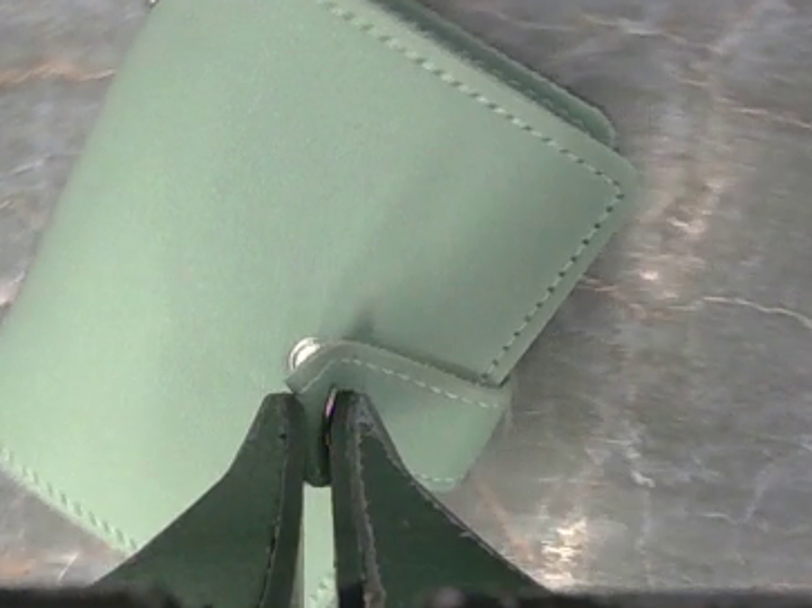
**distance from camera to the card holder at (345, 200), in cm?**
15.1 centimeters

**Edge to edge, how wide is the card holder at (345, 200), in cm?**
8.3 centimeters

